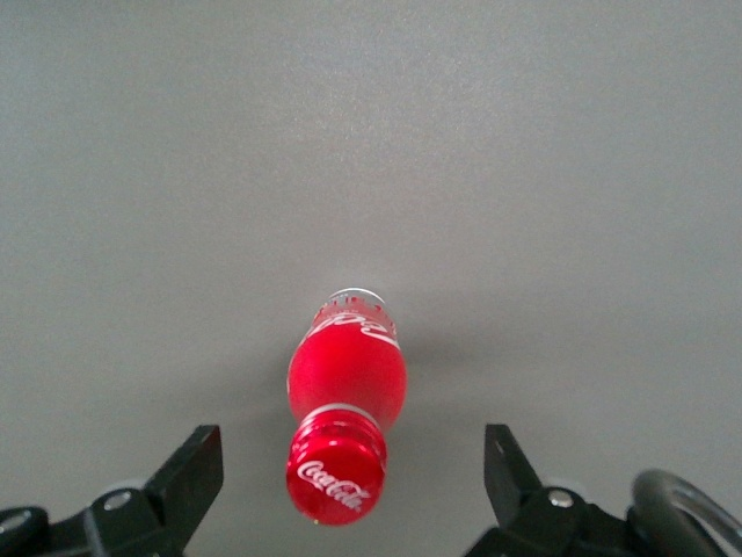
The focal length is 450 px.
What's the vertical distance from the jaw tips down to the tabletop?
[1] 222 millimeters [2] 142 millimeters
[2] 142 millimeters
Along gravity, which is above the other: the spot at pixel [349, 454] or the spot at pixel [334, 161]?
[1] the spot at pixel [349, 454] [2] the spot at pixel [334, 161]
[1] the spot at pixel [349, 454]
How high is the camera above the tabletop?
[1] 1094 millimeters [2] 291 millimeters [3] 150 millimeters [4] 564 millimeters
[2] 291 millimeters
